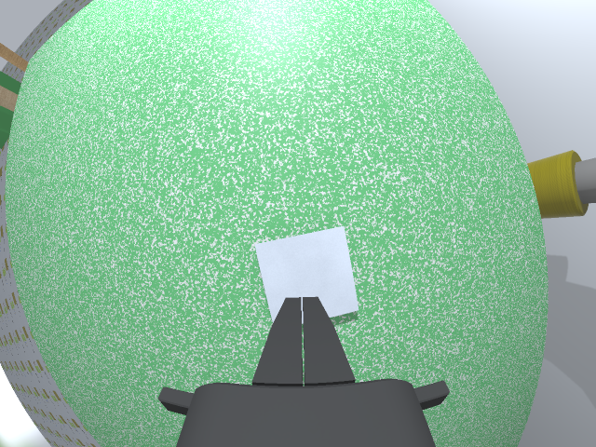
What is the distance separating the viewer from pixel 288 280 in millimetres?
136

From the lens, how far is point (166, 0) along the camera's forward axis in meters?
0.145

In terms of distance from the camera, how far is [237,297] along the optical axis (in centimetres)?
14.0

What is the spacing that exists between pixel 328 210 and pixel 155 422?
250mm

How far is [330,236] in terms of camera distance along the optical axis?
138mm

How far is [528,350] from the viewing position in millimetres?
146

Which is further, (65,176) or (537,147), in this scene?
(537,147)

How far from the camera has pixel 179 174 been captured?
0.462 feet

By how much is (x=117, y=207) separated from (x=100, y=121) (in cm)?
8.8

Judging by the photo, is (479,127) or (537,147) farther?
(537,147)

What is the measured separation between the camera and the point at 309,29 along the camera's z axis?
148 millimetres

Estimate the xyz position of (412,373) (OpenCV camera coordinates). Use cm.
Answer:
(9.0, 11.9, 14.2)

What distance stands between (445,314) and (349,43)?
22.9cm

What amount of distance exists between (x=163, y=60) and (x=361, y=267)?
0.232 meters

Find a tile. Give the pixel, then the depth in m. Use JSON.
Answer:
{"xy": [309, 271], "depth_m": 0.137}

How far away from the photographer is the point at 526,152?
30.0 centimetres

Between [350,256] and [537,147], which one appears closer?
[350,256]

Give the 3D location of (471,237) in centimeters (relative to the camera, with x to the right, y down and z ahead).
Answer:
(13.5, 1.1, 14.6)
